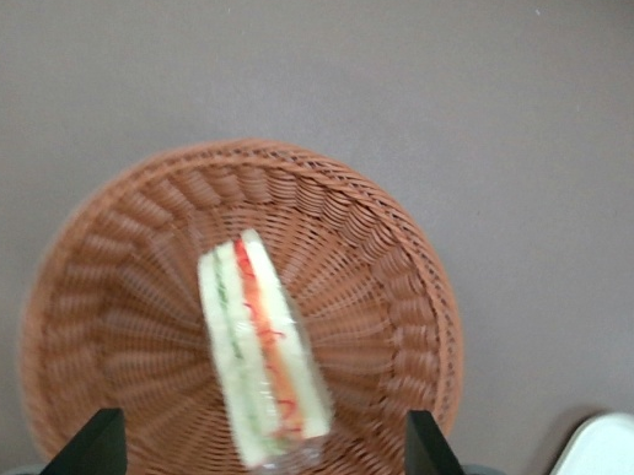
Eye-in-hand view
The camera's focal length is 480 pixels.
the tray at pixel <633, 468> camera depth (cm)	38
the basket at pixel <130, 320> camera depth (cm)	34
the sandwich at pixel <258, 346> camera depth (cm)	26
